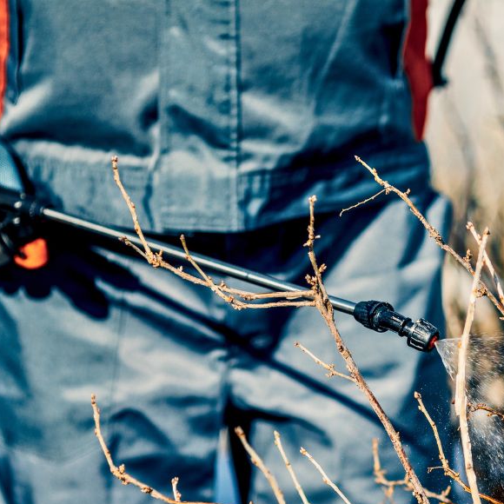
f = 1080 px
Estimate the camera's range to the sprayer wand at (29, 210). I need it in cm. Number only.
104.5

Is the distance from the camera to the black spray nozzle at (397, 324) greater than the distance to the spot at (89, 291)? (Y/N)
N

What's the range from the camera to the spot at (66, 58) (cm)? Number only.
102.5

please estimate depth for the spot at (11, 330)
I need it in cm. Number only.
110.9

I'd like the distance from the camera to the spot at (49, 478). I need it in cm. Number only.
111.8

